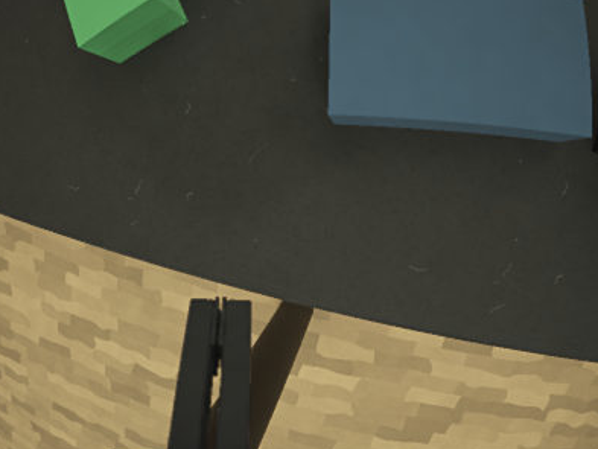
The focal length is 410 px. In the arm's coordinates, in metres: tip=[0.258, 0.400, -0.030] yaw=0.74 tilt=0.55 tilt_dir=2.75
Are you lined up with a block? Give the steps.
Block: pixel (458, 55)
Spot straight below the gripper: (259, 276)
Error right in the picture ≈ 0.071 m
Error up in the picture ≈ 0.083 m
Picture right, in the arm's axes = (cos(yaw), sin(yaw)) = (cos(0.74), sin(0.74)) = (0.738, 0.674)
Picture up, in the arm's axes = (-sin(yaw), cos(yaw)) = (-0.674, 0.738)
Move = error right × picture right + error up × picture up = 0.071 × (0.738, 0.674) + 0.083 × (-0.674, 0.738) = (-0.004, 0.109) m
Goal = tip + move = (0.258, 0.400) + (-0.004, 0.109) = (0.254, 0.509) m
Length of the move = √((-0.004)² + 0.109²) = 0.109 m
Lined up (within 0.02 m)? 0.109 ≥ 0.02, so no
